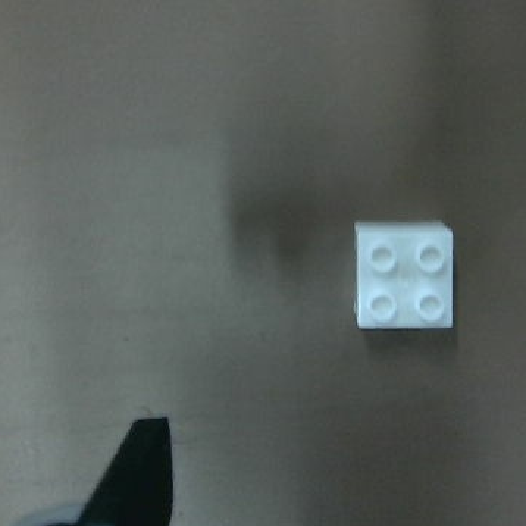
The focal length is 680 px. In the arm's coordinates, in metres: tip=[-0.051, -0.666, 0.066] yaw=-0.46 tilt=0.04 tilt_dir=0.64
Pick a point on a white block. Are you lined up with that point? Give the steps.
White block: pixel (406, 257)
Where the gripper would land: (363, 333)
Error right in the image ≈ 0.014 m
Error up in the image ≈ 0.027 m
Image right, in the arm's axes = (cos(yaw), sin(yaw)) = (cos(-0.46), sin(-0.46)) = (0.896, -0.444)
Image up, in the arm's axes = (-sin(yaw), cos(yaw)) = (0.444, 0.896)
Move = error right × image right + error up × image up = 0.014 × (0.896, -0.444) + 0.027 × (0.444, 0.896) = (0.025, 0.018) m
Goal = tip + move = (-0.051, -0.666) + (0.025, 0.018) = (-0.026, -0.648) m
Length of the move = √(0.025² + 0.018²) = 0.031 m
Lined up (within 0.02 m)? 0.031 ≥ 0.02, so no
